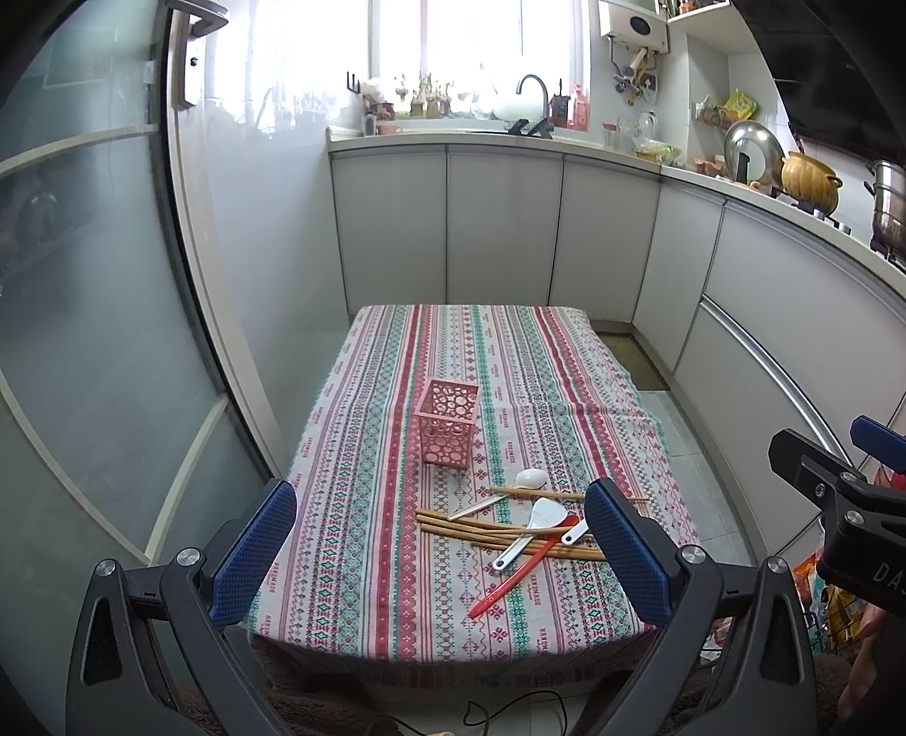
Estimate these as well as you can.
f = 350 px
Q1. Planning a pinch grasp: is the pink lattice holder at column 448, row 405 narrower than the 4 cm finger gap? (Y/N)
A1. N

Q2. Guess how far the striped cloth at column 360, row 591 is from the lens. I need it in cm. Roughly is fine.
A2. I'd say 34 cm.

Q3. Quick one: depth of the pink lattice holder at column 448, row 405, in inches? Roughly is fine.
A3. That's 20 in.

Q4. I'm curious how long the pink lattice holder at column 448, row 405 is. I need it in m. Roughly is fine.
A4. Probably 0.12 m.

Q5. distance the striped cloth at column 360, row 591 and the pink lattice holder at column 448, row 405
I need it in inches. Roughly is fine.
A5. 11 in or so.

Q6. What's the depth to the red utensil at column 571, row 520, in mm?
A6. Roughly 409 mm.

